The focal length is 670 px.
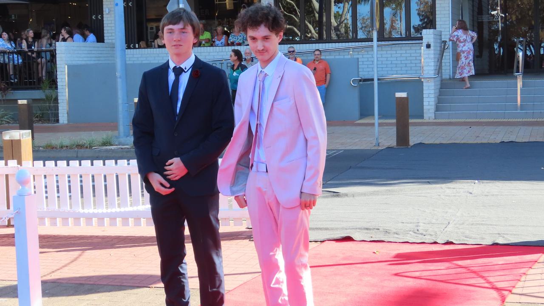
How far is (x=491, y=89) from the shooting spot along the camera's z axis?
18.0m

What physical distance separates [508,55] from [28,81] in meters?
15.7

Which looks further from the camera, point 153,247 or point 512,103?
point 512,103

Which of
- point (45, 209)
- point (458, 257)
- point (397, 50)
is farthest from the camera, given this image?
point (397, 50)

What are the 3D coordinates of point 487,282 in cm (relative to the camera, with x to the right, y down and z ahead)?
(153, 92, 478)

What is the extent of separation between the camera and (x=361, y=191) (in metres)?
8.20

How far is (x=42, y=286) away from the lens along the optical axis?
512 centimetres

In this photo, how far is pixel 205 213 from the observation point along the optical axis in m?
3.92

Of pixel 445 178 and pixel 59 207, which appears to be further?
pixel 445 178

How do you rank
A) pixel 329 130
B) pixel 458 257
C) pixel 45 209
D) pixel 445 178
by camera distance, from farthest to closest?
pixel 329 130 > pixel 445 178 > pixel 45 209 > pixel 458 257

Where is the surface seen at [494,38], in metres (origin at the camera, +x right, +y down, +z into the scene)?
(7.53, -3.88, 22.78)

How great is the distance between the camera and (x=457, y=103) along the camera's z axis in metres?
18.0

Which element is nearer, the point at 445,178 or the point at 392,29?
the point at 445,178

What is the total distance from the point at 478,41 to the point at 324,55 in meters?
5.72

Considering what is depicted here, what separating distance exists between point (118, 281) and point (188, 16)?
90.5 inches

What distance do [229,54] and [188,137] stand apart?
16937mm

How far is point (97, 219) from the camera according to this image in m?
6.92

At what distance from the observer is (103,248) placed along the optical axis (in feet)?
20.8

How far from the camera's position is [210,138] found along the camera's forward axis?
153 inches

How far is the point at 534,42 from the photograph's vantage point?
2198cm

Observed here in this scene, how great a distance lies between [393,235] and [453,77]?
14.8 metres

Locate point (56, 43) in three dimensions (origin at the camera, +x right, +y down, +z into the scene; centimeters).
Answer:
(-645, -328, 2020)

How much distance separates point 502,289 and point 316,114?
2058mm
